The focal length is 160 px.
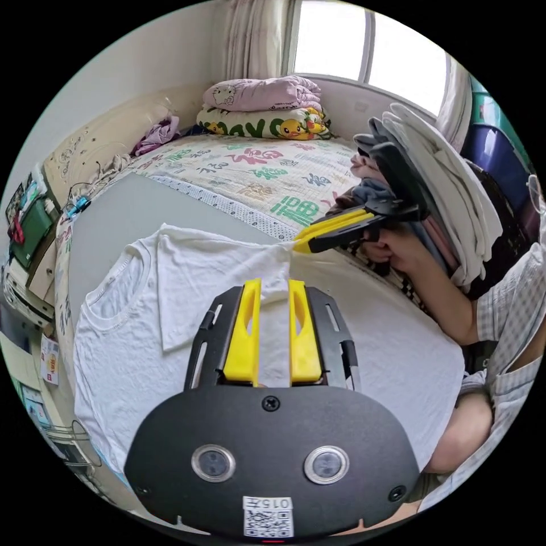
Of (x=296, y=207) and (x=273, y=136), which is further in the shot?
(x=273, y=136)

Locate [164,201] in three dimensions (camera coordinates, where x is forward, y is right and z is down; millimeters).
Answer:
(339, -301, -211)

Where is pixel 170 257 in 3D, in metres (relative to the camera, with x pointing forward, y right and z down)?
(0.234, -0.177, -0.037)

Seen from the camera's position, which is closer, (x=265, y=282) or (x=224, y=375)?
(x=224, y=375)

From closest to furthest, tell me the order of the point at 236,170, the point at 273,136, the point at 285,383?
1. the point at 285,383
2. the point at 236,170
3. the point at 273,136

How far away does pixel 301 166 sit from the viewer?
0.454 metres

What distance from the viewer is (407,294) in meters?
0.226

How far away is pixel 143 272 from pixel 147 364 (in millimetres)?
157

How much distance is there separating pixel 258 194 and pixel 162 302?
0.307 metres

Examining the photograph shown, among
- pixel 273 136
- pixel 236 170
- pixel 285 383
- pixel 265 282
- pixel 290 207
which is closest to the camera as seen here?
pixel 285 383

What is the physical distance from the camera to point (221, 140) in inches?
26.93

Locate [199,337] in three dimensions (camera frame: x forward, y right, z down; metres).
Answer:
(0.075, -0.040, 0.031)

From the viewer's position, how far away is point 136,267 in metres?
0.228

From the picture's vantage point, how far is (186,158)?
21.13 inches

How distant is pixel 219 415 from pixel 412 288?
1.072ft

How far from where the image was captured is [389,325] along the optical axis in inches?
7.59

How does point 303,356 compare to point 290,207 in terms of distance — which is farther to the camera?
point 290,207

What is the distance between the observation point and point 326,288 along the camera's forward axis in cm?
21.9

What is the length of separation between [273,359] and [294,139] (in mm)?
1034

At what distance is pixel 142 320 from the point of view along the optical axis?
183mm

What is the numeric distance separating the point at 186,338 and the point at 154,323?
0.059 metres

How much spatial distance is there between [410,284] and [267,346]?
0.269 metres

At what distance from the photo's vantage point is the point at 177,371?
0.506 feet
